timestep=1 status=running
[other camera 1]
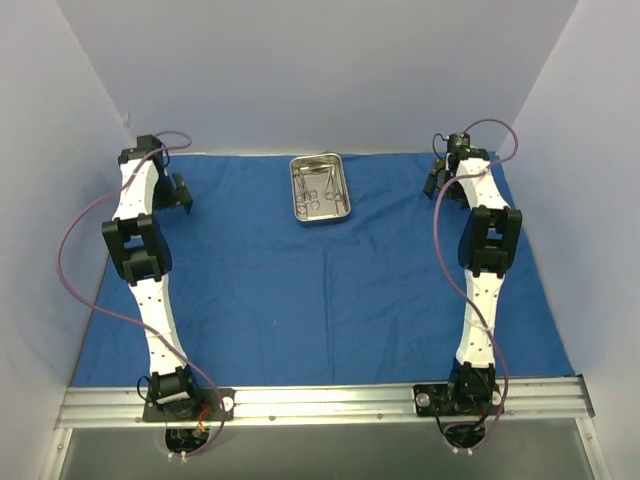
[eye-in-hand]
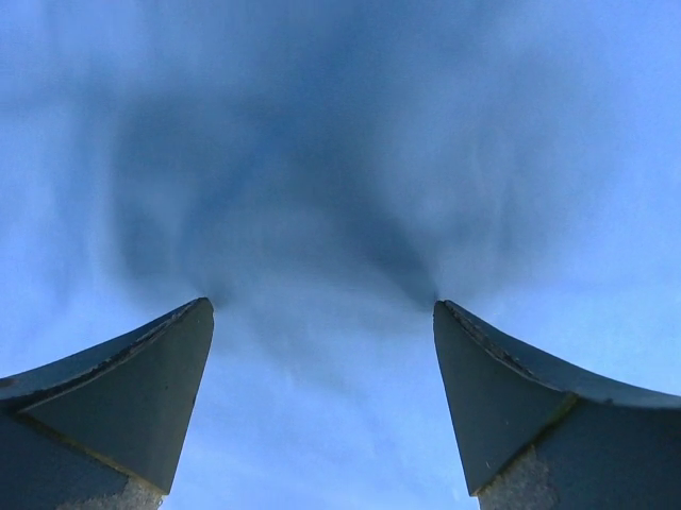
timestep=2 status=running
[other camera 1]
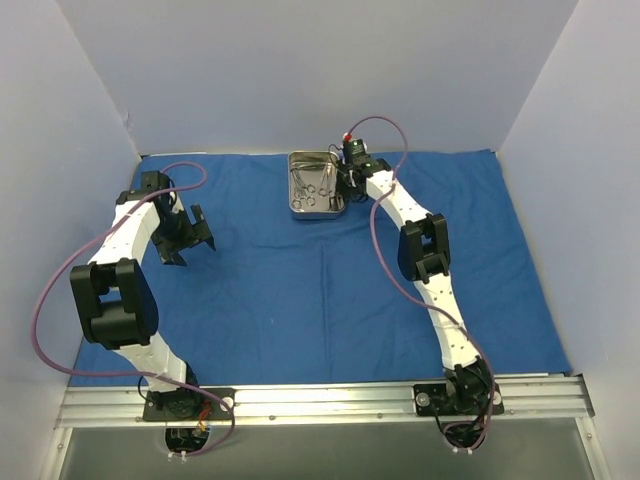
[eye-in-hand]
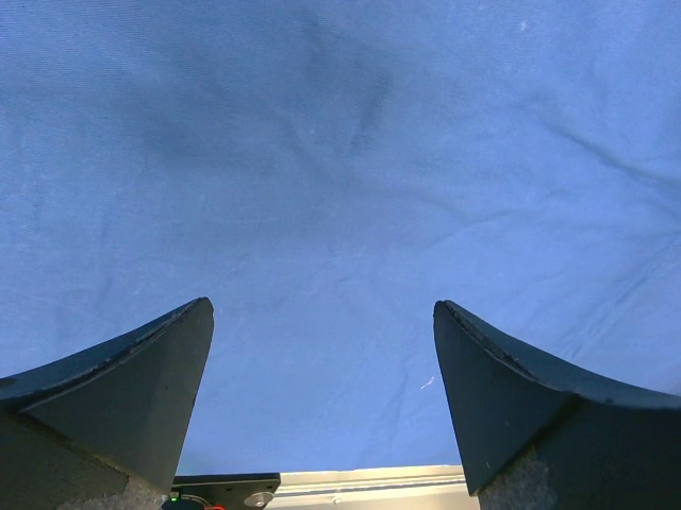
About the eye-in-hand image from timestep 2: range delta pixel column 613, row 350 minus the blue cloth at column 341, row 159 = 0.195 metres
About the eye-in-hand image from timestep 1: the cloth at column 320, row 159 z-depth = 0.127 metres
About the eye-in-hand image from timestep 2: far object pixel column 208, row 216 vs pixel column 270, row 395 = pixel column 270, row 395
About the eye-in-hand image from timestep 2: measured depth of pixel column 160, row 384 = 0.106 metres
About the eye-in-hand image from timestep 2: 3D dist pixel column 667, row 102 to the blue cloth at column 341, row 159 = 0.189 metres
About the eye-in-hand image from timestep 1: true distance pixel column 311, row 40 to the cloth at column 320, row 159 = 0.033 metres
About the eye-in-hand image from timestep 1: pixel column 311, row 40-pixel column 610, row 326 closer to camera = pixel column 311, row 40
